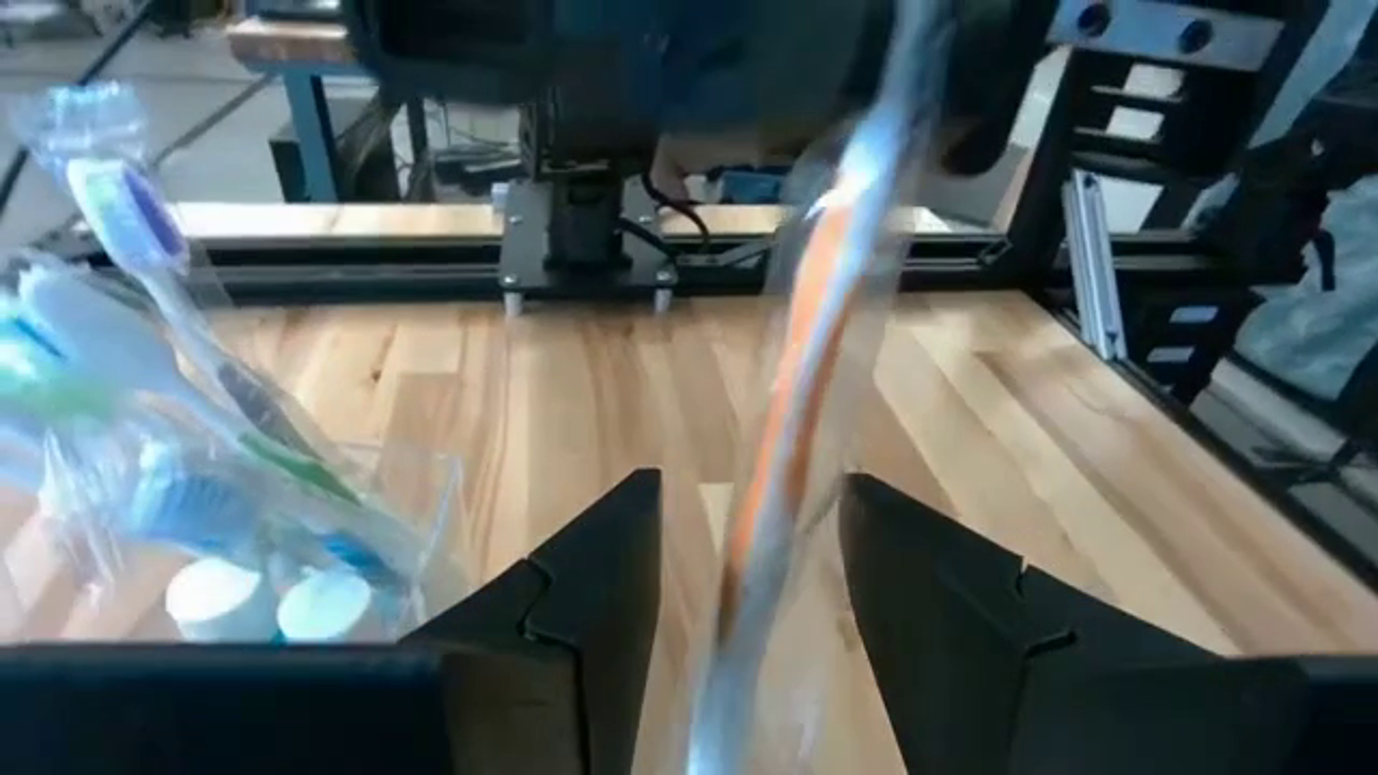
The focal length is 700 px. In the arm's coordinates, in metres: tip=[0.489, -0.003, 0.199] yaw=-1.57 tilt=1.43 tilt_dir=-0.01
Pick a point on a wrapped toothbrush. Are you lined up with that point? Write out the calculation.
Wrapped toothbrush: at (808, 388)
Where the gripper would land if lowered vertically: (758, 515)
Error right in the picture ≈ 0.002 m
Error up in the picture ≈ -0.014 m (as if seen from straight overhead; perspective puts the point's pixel above the landing spot)
Picture right, in the arm's axes = (cos(yaw), sin(yaw)) = (cos(-1.57), sin(-1.57)) = (0.001, -1.000)
Picture up, in the arm's axes = (-sin(yaw), cos(yaw)) = (1.000, 0.001)
Move = error right × picture right + error up × picture up = 0.002 × (0.001, -1.000) + (-0.014) × (1.000, 0.001) = (-0.014, -0.002) m
New position = tip + move = (0.489, -0.003) + (-0.014, -0.002) = (0.475, -0.005) m
Distance to move = √((-0.014)² + (-0.002)²) = 0.014 m
Lined up (within 0.02 m)? 0.014 < 0.02, so yes
